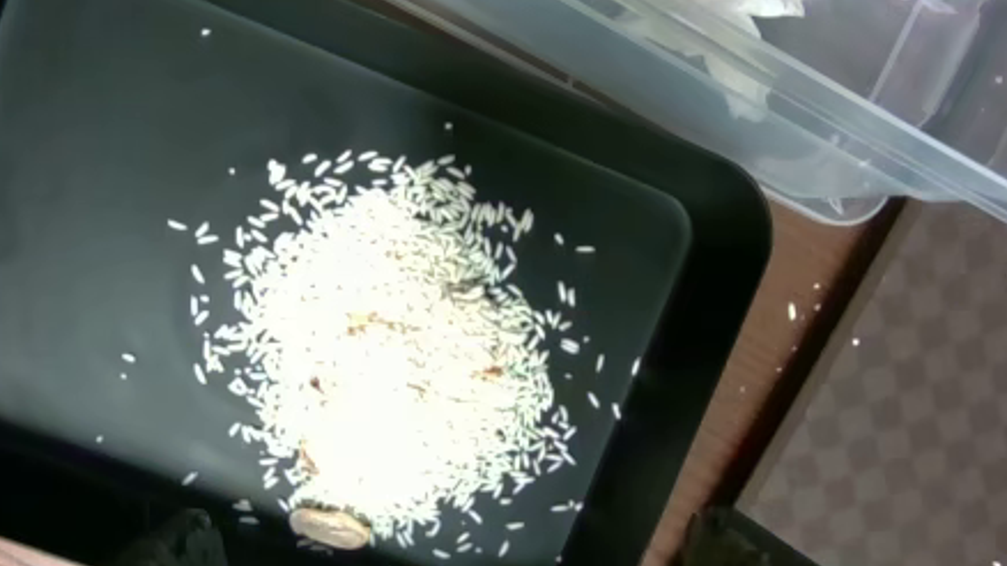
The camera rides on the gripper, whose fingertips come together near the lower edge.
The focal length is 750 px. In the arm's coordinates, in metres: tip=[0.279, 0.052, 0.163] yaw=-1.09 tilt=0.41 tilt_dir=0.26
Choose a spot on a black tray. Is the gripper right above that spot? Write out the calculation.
Black tray: pixel (21, 146)
Spot straight below the gripper: (400, 355)
Error right in the picture ≈ -0.128 m
Error up in the picture ≈ 0.070 m
Picture right, in the arm's axes = (cos(yaw), sin(yaw)) = (cos(-1.09), sin(-1.09)) = (0.462, -0.887)
Picture up, in the arm's axes = (-sin(yaw), cos(yaw)) = (0.887, 0.462)
Move = error right × picture right + error up × picture up = -0.128 × (0.462, -0.887) + 0.070 × (0.887, 0.462) = (0.003, 0.146) m
New position = tip + move = (0.279, 0.052) + (0.003, 0.146) = (0.282, 0.198) m
Distance to move = √(0.003² + 0.146²) = 0.146 m
Lined up (within 0.02 m)? 0.146 ≥ 0.02, so no
